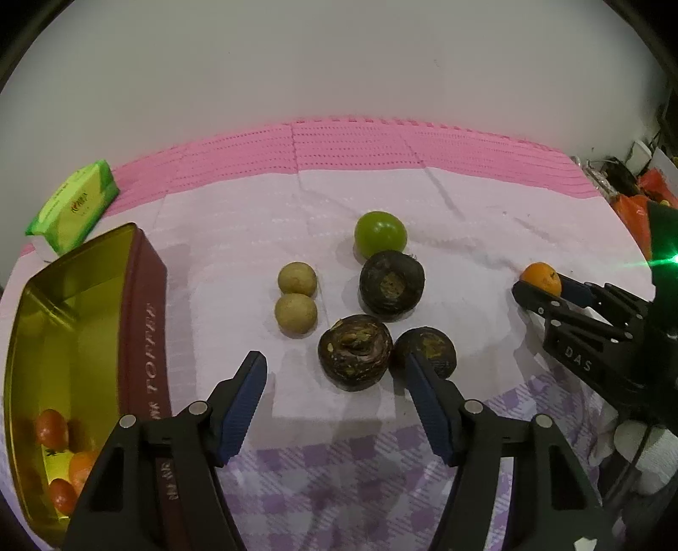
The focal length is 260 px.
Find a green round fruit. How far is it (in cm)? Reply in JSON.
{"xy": [380, 234], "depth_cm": 16.5}
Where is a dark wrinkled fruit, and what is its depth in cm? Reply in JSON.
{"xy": [355, 352], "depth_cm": 12.8}
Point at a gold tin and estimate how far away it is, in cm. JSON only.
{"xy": [140, 296], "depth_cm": 12.6}
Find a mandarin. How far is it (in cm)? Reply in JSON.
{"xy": [540, 275], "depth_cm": 15.7}
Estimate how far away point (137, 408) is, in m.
0.088
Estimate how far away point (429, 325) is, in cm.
16.1
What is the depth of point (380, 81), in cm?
28.8
